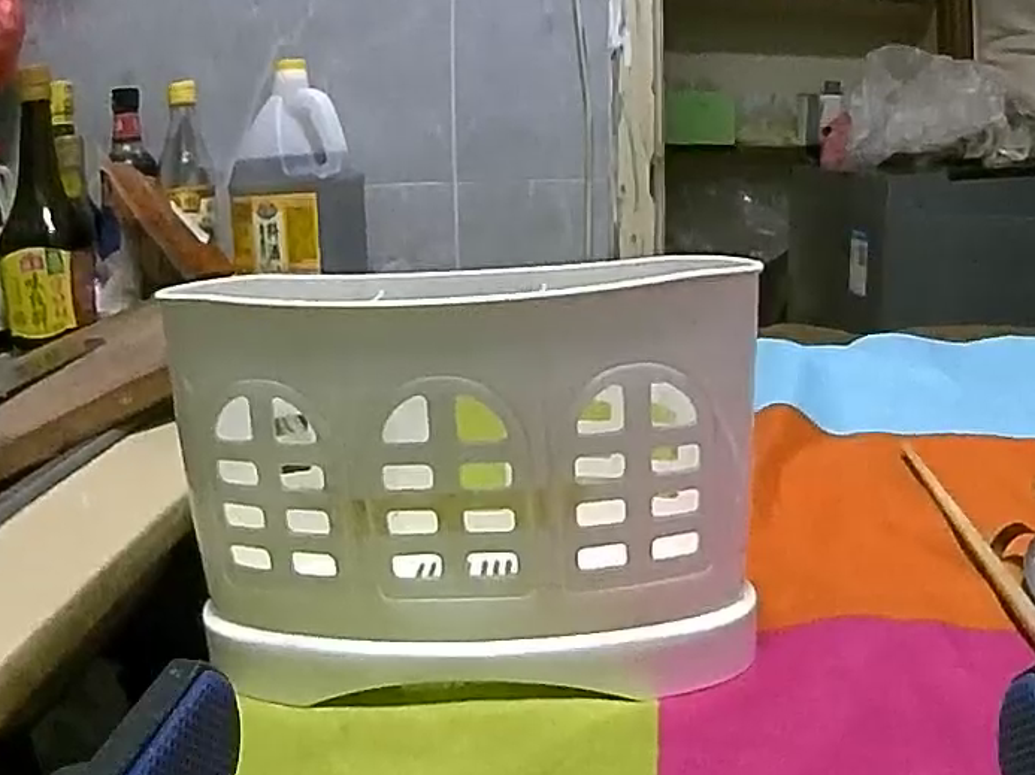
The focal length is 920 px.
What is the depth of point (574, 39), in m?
0.861
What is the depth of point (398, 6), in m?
0.845
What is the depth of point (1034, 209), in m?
1.263
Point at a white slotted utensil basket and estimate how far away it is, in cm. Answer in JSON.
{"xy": [456, 453], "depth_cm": 25.1}
